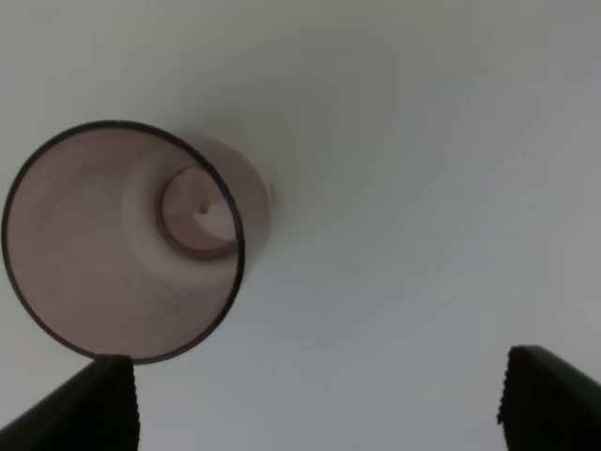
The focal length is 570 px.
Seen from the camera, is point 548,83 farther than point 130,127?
Yes

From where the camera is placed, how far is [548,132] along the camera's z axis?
0.239 meters

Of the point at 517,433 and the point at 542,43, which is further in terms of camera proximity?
the point at 542,43

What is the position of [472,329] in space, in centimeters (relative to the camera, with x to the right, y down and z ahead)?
(7.3, 4.4, 25.0)

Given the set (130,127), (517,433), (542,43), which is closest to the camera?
(517,433)

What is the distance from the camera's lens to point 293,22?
0.784 feet

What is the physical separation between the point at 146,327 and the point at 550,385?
0.417 feet

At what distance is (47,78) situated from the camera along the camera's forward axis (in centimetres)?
24.6

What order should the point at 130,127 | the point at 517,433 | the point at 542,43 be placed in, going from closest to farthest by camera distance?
the point at 517,433 → the point at 130,127 → the point at 542,43

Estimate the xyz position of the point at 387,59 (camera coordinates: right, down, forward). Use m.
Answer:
(0.034, -0.070, 0.239)

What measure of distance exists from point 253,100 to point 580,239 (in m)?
0.151

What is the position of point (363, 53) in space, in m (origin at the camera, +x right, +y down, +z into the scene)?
(0.024, -0.073, 0.239)

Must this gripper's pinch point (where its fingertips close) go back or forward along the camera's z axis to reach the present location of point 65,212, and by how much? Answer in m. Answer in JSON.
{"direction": "forward", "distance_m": 0.072}

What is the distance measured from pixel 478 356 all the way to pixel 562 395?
0.520ft

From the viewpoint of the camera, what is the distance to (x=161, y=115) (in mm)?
246

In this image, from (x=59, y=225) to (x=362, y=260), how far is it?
0.122 m

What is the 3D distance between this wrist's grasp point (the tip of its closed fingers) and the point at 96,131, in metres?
0.092

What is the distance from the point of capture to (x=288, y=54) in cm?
24.0

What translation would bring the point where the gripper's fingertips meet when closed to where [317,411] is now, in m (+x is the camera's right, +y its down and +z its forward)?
(0.002, 0.052, 0.133)

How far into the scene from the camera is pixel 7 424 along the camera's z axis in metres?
0.263

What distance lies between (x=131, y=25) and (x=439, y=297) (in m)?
0.175

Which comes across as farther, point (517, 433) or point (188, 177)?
point (188, 177)

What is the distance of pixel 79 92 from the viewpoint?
9.69 inches

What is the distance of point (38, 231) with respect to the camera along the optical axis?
0.186m

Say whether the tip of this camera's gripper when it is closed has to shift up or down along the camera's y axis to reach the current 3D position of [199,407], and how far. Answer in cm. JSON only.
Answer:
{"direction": "down", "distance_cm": 5.1}

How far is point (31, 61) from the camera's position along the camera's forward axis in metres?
0.245

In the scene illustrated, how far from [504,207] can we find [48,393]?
21.9cm
